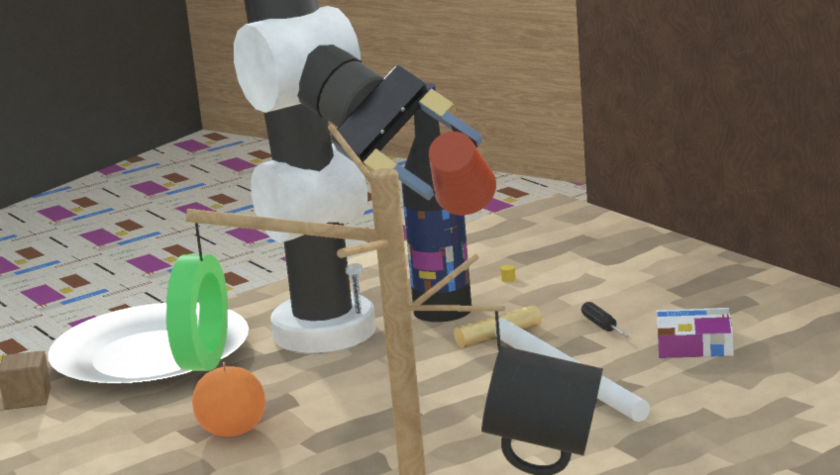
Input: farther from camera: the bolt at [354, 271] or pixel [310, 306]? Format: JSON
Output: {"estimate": "pixel [310, 306]"}
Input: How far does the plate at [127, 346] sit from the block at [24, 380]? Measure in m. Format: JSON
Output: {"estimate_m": 0.18}
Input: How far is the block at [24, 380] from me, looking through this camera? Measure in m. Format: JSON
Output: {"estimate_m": 2.09}
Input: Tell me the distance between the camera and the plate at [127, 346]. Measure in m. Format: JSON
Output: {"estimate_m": 2.25}
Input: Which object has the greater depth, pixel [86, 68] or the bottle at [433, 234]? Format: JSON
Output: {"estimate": "pixel [86, 68]"}
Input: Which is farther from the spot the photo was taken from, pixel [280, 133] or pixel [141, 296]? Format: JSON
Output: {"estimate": "pixel [141, 296]"}
